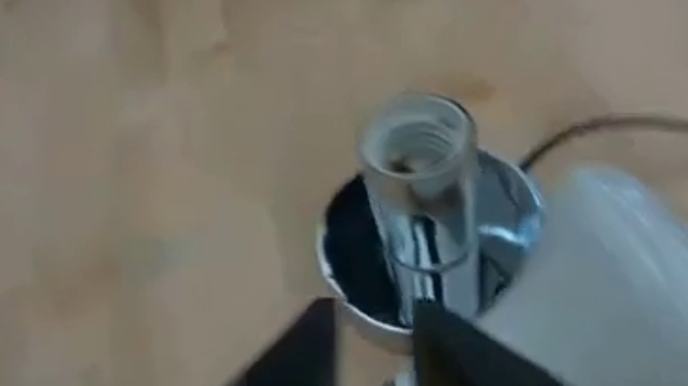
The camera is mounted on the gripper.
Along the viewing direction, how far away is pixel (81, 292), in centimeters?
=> 29.6
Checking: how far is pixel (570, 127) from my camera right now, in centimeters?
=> 30.1
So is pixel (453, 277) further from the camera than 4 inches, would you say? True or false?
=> True
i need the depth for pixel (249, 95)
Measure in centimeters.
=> 36.0
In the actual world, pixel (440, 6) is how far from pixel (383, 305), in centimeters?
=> 20.6
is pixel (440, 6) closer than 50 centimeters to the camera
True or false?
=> True
